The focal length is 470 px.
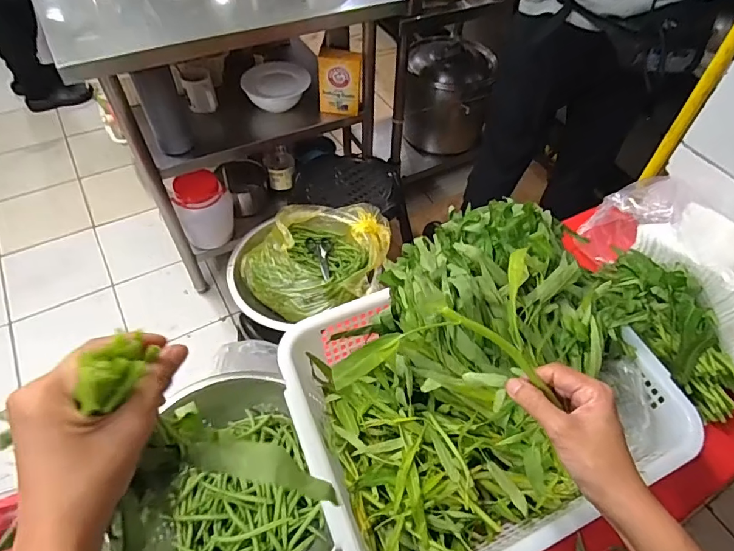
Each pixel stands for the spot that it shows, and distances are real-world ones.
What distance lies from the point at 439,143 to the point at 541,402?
1.609m

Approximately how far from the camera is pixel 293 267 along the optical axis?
38.92 inches

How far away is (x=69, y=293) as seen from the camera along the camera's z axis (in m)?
1.669

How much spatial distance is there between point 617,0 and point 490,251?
0.674 metres

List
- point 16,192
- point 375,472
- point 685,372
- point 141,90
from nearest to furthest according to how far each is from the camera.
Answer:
point 375,472 < point 685,372 < point 141,90 < point 16,192

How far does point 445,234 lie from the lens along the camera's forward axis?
0.641m

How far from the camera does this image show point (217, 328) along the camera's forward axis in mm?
1553

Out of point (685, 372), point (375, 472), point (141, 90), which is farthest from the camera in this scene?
point (141, 90)

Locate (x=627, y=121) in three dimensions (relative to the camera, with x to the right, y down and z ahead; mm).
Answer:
(716, -423, 1228)

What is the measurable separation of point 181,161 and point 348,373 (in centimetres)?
113.8

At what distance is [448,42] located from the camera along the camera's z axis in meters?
1.722

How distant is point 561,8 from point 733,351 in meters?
0.737

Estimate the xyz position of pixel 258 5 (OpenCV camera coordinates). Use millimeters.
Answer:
(-289, -730, 1276)

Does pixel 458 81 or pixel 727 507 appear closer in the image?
pixel 727 507

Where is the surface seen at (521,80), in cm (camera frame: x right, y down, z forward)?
(37.9, -47.7, 111.4)

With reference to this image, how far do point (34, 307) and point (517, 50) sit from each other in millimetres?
1685

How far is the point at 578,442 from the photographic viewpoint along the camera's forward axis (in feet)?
1.119

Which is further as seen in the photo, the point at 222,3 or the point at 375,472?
the point at 222,3

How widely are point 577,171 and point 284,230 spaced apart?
987mm

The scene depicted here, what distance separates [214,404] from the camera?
0.757 metres

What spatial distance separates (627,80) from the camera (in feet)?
3.709

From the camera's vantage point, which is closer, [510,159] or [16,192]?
[510,159]

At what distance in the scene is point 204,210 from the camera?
1.417 metres
